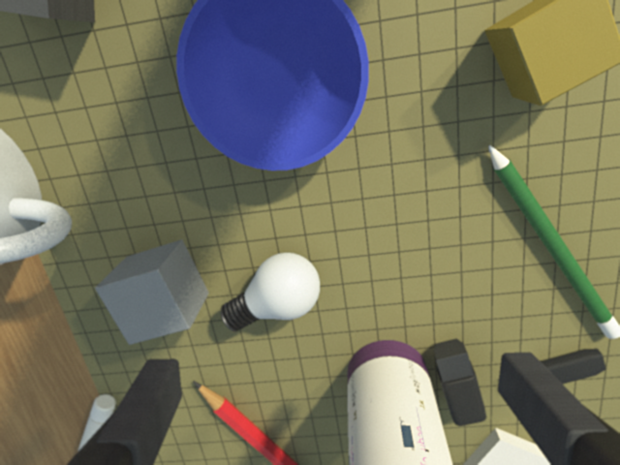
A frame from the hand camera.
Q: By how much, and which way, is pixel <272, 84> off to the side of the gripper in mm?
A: left 23 millimeters
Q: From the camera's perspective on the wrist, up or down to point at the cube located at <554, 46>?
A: up
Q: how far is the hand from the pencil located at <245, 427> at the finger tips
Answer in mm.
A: roughly 188 millimeters
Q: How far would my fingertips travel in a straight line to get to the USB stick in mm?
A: roughly 191 millimeters
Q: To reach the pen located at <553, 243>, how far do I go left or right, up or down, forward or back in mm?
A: right 114 millimeters, up 6 millimeters and forward 102 millimeters
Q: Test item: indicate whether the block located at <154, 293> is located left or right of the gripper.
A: left
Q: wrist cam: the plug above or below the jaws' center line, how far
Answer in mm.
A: down 75 millimeters
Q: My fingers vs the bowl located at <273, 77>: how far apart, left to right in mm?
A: left 22 millimeters
